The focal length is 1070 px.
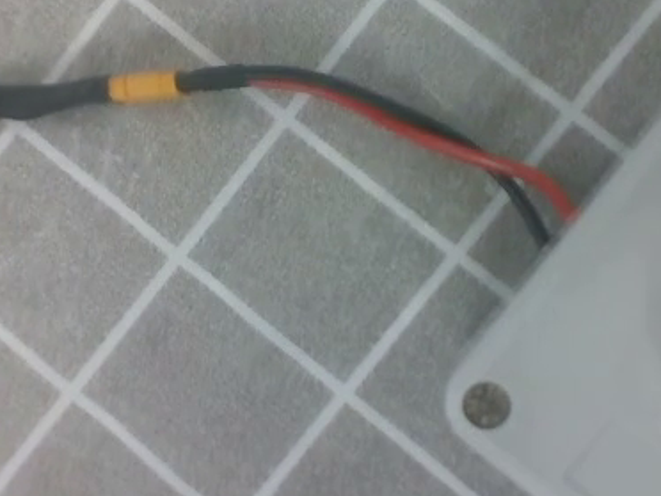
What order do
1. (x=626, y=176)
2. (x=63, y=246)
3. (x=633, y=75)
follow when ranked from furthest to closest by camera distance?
(x=63, y=246), (x=633, y=75), (x=626, y=176)

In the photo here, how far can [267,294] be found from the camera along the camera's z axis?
0.244 metres

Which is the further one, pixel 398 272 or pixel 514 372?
pixel 398 272

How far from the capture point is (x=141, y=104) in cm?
24.8

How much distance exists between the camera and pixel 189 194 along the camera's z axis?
0.247m

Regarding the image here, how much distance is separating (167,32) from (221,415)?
0.290 feet

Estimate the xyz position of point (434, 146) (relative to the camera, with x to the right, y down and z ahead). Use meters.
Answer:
(0.022, -0.022, 0.231)

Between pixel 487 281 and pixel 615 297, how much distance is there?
0.072 m

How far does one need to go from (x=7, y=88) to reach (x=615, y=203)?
0.488 ft

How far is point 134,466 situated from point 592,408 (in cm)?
12.3

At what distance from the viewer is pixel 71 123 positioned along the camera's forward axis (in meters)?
0.251

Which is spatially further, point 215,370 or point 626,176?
point 215,370

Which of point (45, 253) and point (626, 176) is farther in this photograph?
point (45, 253)

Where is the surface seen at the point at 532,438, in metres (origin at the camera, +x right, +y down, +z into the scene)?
(0.031, 0.029, 0.166)

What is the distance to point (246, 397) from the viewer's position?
0.804ft

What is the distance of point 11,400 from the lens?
0.255 meters

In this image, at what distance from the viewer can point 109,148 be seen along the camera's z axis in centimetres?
25.0

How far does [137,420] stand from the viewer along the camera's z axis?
249 millimetres

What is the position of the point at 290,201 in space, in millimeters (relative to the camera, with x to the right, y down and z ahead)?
(-9, -10, 243)

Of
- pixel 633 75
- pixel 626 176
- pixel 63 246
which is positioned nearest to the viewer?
pixel 626 176

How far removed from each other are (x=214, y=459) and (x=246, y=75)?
0.087 metres

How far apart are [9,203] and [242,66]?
6.5 centimetres

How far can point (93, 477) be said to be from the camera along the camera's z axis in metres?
0.252
